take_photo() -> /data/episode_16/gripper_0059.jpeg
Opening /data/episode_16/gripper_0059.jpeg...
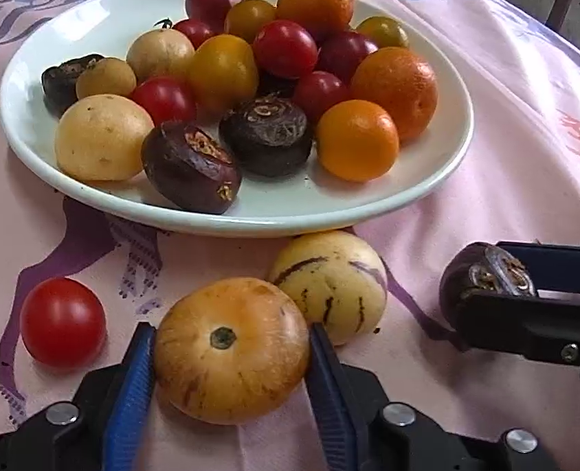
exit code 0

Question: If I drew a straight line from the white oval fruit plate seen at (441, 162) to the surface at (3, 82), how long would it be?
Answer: 212 mm.

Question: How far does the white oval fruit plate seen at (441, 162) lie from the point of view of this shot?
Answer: 178 mm.

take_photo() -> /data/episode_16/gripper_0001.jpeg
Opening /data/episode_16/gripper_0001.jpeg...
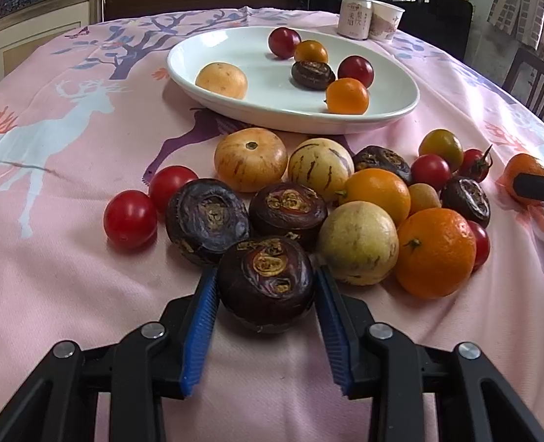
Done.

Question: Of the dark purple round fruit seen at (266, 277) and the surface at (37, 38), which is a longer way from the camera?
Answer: The surface at (37, 38).

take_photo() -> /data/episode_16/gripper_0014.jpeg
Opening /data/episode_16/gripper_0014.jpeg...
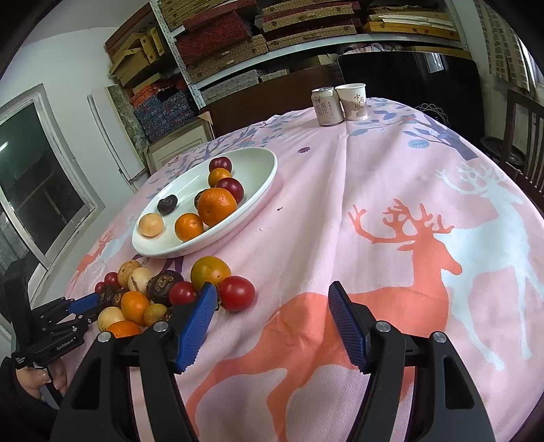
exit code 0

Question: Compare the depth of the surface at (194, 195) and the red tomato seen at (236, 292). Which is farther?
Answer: The surface at (194, 195).

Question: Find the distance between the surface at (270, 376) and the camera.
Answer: 110 mm.

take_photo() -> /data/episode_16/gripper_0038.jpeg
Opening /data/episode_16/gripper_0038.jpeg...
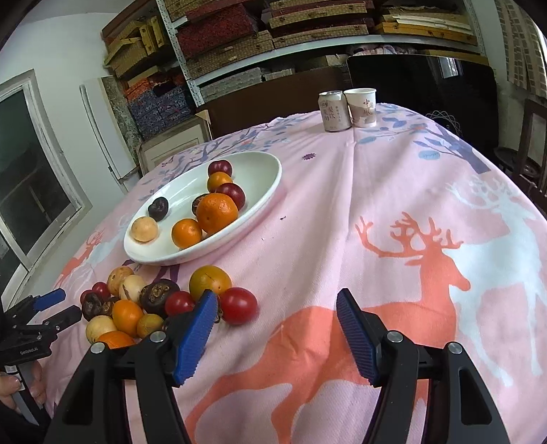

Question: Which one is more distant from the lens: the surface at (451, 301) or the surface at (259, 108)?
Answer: The surface at (259, 108).

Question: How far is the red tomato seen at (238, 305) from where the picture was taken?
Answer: 150 mm.

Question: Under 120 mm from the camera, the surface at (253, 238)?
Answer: No.

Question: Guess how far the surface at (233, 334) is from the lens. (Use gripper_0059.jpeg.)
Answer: 108 mm.

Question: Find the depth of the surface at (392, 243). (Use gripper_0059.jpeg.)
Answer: 181 mm.

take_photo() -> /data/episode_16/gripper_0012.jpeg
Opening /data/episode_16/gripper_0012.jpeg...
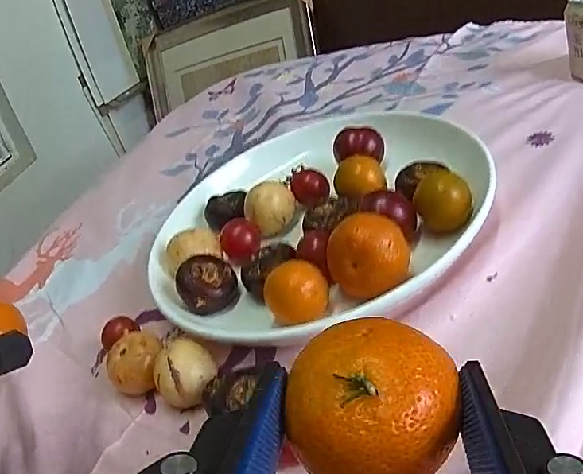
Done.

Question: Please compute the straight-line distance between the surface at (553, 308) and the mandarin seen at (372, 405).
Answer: 176 mm.

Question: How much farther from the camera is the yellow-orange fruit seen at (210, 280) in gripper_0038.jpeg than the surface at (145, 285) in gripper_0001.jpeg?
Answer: 40 mm.

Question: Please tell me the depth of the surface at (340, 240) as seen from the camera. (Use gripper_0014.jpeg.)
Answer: 177 mm.

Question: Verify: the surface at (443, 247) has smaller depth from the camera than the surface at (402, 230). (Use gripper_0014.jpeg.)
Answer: Yes.

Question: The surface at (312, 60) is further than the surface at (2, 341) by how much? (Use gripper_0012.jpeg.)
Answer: 569 mm.

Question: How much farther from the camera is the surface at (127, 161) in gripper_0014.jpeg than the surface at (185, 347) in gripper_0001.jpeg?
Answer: 1186 mm.

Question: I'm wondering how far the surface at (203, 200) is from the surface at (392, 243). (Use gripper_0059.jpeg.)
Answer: 84 mm.

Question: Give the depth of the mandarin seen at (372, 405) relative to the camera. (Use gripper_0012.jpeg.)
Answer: 98 mm.

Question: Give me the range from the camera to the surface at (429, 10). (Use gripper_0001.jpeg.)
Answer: 1074 mm.

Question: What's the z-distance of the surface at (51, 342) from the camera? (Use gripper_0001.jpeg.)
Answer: 101 mm.

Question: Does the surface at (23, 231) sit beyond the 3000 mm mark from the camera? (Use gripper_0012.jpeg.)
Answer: No.

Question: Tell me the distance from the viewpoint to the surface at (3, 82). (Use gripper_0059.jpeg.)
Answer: 164 mm.

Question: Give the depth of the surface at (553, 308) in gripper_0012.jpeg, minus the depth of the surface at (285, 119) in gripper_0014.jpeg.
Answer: -343 mm.

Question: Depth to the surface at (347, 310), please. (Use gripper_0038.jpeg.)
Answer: 97 mm.

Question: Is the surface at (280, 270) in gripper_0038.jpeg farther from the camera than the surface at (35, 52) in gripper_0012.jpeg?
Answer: No.

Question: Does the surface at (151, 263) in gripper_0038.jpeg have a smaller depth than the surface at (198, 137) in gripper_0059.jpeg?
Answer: No.

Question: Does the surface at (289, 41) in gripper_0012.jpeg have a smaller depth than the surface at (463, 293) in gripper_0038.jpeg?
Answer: No.

